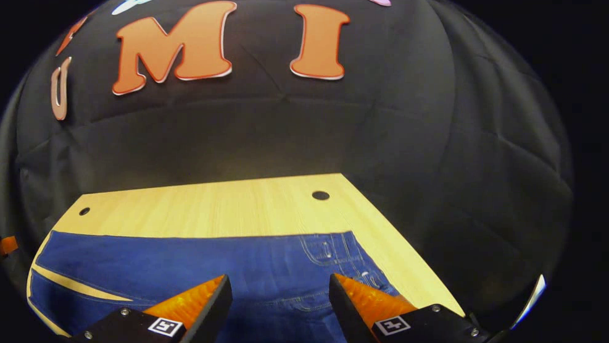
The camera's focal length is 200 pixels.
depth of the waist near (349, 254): 36cm
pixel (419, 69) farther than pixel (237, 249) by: 23cm
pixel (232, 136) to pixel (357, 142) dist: 43cm
